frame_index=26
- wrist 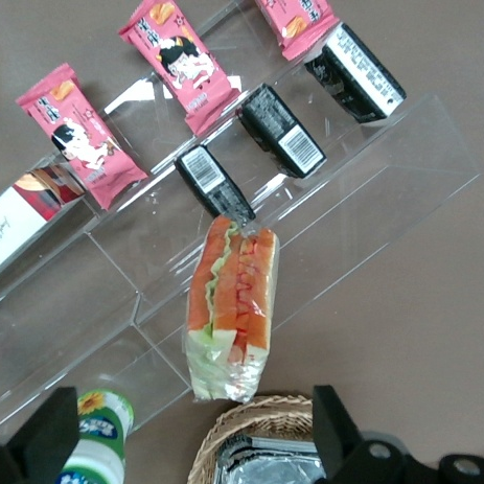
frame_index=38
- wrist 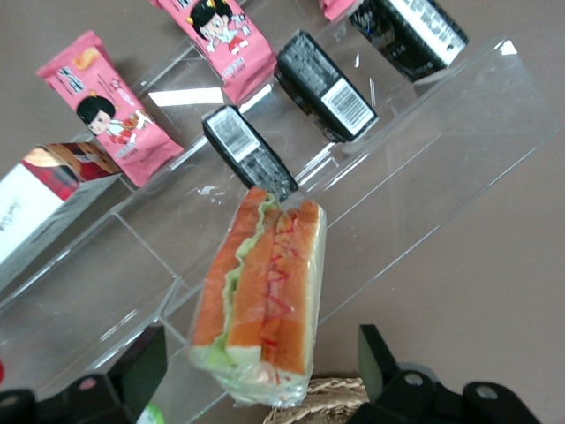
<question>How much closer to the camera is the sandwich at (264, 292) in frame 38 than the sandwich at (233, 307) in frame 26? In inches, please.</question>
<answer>3.2 inches</answer>
